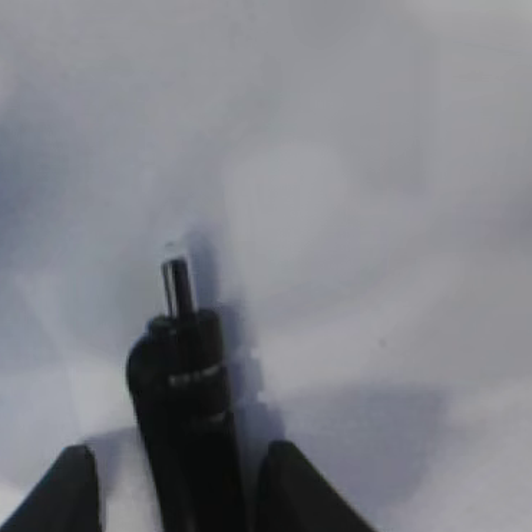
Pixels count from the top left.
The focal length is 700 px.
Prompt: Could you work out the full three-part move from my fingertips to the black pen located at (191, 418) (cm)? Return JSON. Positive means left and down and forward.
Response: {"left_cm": -0.3, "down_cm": -1.3, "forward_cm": -0.6}

